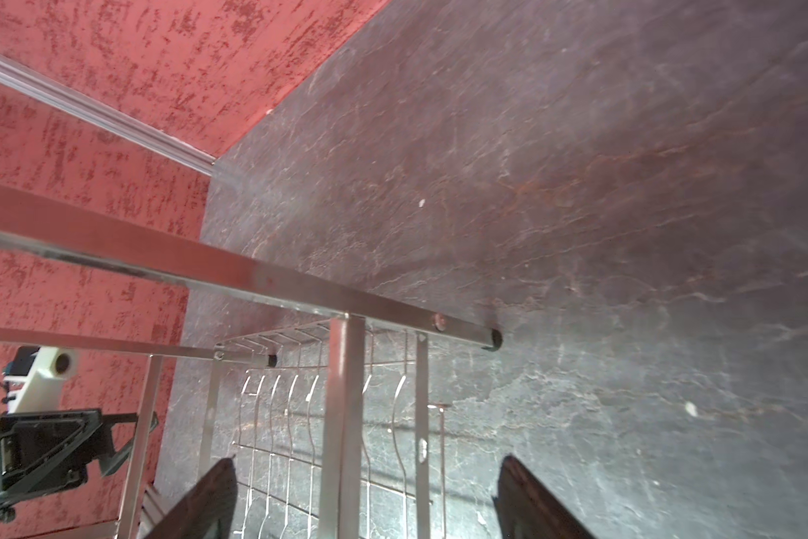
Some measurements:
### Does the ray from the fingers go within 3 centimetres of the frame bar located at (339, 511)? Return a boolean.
false

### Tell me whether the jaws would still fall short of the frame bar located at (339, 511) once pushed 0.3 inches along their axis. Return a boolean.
true

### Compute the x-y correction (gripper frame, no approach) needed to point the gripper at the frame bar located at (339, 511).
0.9 centimetres to the left, then 4.3 centimetres down

